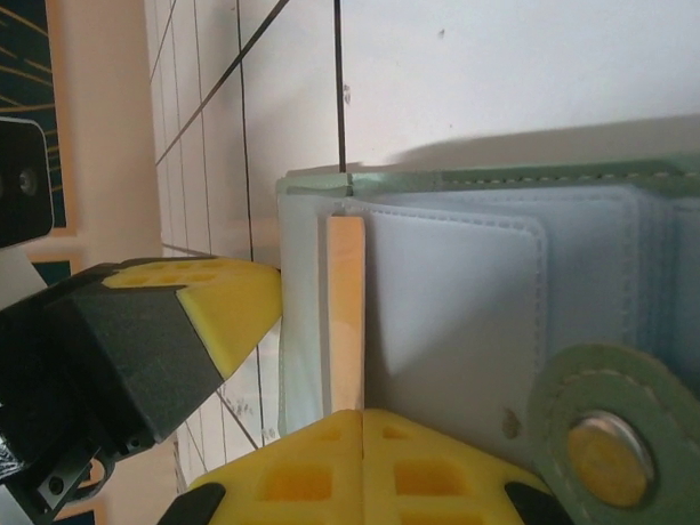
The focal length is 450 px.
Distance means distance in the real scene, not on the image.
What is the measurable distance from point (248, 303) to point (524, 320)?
0.108m

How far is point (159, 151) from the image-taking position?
538 mm

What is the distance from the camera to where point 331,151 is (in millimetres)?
137

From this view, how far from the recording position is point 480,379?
0.081m

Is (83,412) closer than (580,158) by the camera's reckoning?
No

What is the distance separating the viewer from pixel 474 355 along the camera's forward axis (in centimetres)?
8.2

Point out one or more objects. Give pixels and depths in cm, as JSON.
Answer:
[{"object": "tan credit card", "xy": [345, 300], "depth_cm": 11.3}]

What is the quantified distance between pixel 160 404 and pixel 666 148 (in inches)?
6.08

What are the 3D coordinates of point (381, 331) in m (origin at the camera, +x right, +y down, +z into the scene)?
(0.008, 0.017, 0.109)

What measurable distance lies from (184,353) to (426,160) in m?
0.102

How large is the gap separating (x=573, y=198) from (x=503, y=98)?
26 mm

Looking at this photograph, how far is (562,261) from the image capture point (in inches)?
2.49

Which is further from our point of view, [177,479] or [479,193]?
[177,479]

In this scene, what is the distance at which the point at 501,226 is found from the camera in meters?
0.074

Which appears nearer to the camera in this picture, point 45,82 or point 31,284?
point 31,284

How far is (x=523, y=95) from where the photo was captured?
74mm

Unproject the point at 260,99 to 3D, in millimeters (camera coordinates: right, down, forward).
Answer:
(-38, -69, 192)

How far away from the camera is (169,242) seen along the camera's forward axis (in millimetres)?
508
